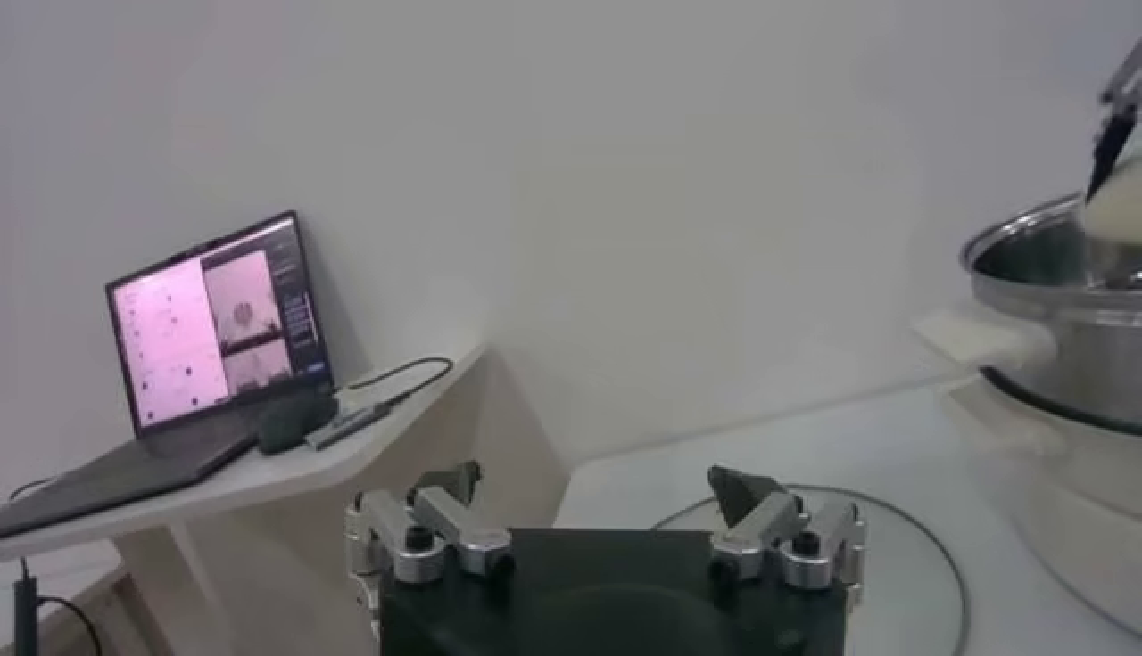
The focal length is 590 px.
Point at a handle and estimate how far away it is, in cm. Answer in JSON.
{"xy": [982, 337], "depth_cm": 32.7}
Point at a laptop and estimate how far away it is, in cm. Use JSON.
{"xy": [216, 327], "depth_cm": 87.1}
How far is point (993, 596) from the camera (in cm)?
39.8
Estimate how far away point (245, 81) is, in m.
0.81
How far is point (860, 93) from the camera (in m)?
0.64
